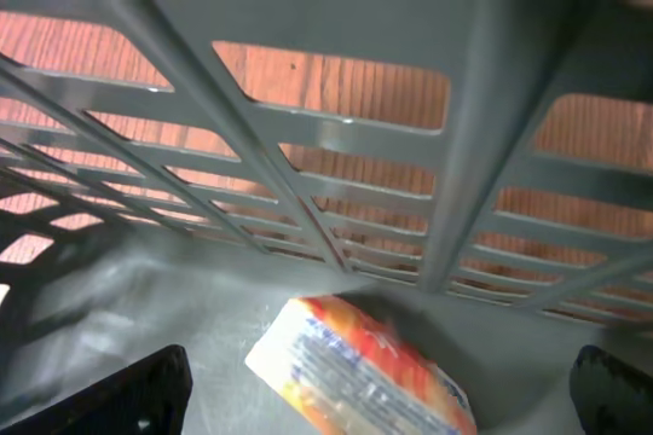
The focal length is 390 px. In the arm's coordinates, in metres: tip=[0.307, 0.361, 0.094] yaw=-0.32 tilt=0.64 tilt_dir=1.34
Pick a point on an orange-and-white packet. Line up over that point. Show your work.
Orange-and-white packet: pixel (356, 369)
Where the gripper would land: (386, 340)
Error right in the picture ≈ -0.009 m
Error up in the picture ≈ -0.008 m
Picture right, in the arm's axes = (cos(yaw), sin(yaw)) = (cos(-0.32), sin(-0.32)) = (0.949, -0.315)
Picture up, in the arm's axes = (-sin(yaw), cos(yaw)) = (0.315, 0.949)
Move = error right × picture right + error up × picture up = -0.009 × (0.949, -0.315) + (-0.008) × (0.315, 0.949) = (-0.011, -0.005) m
Target = tip + move = (0.307, 0.361) + (-0.011, -0.005) = (0.296, 0.356) m
Distance to move = √((-0.011)² + (-0.005)²) = 0.012 m
Already lined up (within 0.02 m)? 0.012 < 0.02, so yes
